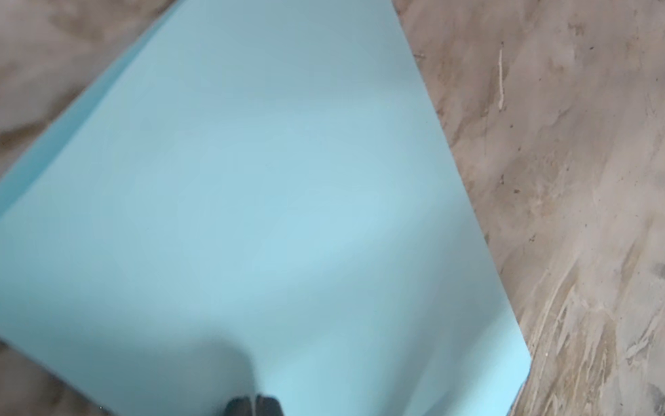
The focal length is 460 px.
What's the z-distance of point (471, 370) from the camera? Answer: 17.3 centimeters
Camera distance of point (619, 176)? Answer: 25.9 centimeters
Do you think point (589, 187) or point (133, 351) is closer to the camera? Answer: Point (133, 351)
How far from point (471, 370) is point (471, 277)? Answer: 3.3 centimeters
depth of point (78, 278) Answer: 6.7 centimeters
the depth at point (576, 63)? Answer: 19.4 centimeters
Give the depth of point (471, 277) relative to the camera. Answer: 16.1 centimeters
